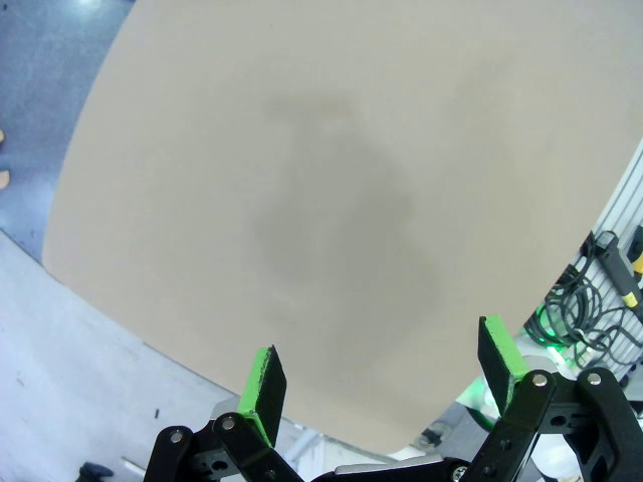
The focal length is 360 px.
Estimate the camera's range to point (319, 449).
158.0 centimeters
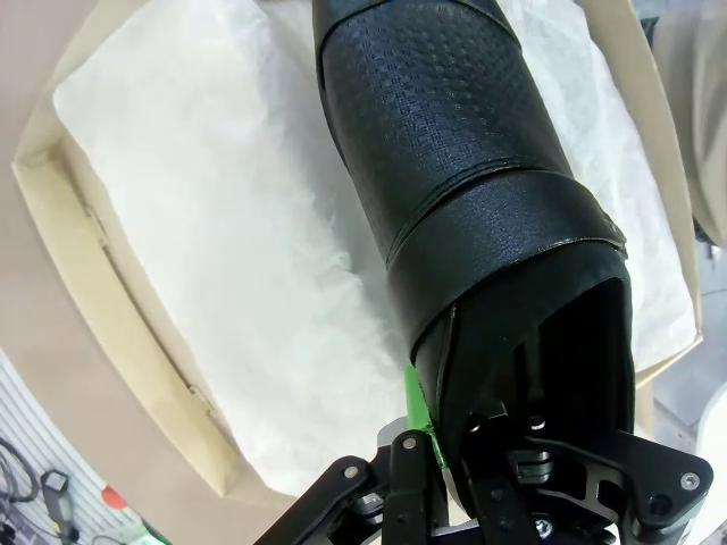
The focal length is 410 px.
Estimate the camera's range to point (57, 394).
33.0 centimeters
